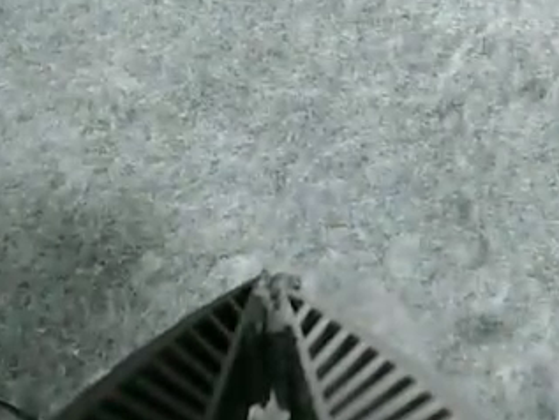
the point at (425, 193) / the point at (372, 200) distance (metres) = 0.015
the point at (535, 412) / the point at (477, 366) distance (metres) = 0.017
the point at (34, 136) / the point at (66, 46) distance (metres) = 0.031
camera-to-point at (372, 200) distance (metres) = 0.218
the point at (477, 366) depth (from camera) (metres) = 0.199
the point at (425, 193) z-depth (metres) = 0.218
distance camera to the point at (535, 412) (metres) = 0.195
